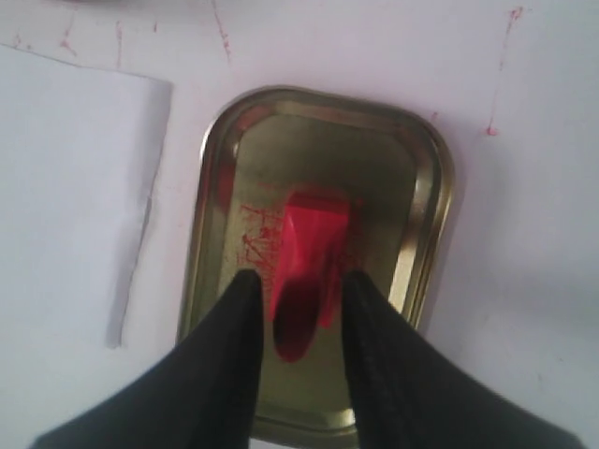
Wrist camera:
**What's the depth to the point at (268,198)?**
16.9 cm

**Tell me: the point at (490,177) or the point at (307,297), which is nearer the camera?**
The point at (307,297)

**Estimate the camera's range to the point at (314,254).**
14.1 cm

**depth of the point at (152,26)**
15.9 cm

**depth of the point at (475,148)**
16.0 cm

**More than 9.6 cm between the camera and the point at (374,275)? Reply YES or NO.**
YES

